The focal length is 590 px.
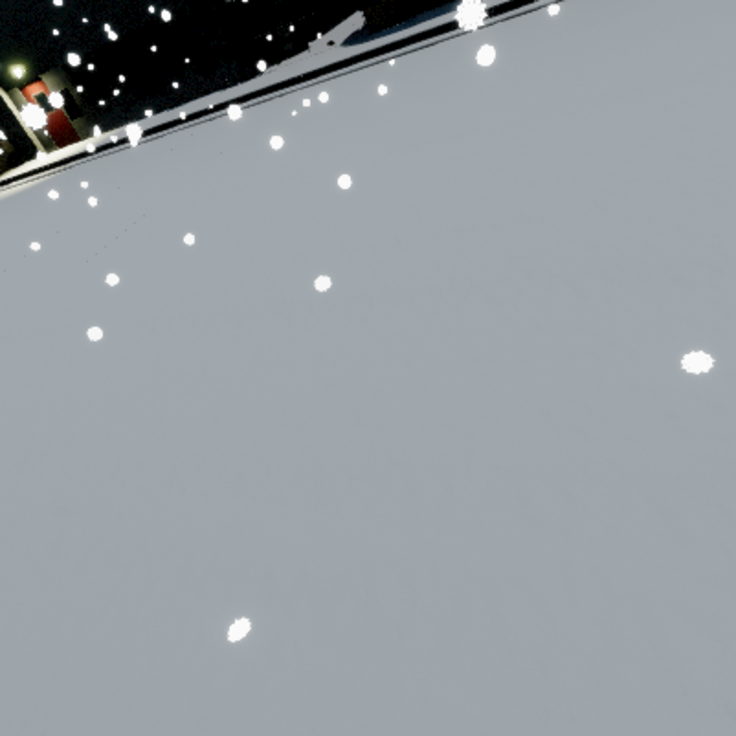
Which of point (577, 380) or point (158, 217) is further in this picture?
point (158, 217)

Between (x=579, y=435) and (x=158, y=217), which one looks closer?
(x=579, y=435)

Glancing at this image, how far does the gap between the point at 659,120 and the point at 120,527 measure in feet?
20.2

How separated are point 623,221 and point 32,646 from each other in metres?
5.07

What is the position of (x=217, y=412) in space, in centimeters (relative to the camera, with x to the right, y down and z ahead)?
(-122, 36, 468)

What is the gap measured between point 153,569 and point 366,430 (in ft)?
5.17

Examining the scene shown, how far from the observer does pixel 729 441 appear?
2.85m

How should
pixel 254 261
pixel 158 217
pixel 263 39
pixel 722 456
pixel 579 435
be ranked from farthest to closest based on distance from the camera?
pixel 263 39, pixel 158 217, pixel 254 261, pixel 579 435, pixel 722 456

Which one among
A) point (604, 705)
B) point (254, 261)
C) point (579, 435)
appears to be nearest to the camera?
point (604, 705)

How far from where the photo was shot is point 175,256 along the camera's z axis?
8.24m

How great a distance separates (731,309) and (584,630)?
7.31 ft

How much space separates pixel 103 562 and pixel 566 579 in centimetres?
288

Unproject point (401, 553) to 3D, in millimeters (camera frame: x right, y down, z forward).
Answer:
(164, 959, 3001)

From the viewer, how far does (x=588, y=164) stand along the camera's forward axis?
5770mm

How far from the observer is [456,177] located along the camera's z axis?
22.1ft

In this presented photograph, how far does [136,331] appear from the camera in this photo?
6.61 meters

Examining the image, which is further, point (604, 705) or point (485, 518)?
point (485, 518)

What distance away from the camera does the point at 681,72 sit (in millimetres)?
6742

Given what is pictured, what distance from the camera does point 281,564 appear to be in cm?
322

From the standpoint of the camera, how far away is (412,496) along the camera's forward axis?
3275mm

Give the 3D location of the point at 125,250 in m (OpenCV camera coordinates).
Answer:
(-3.90, -1.87, 9.40)

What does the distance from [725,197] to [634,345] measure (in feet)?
5.91

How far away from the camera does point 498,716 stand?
2.26 meters
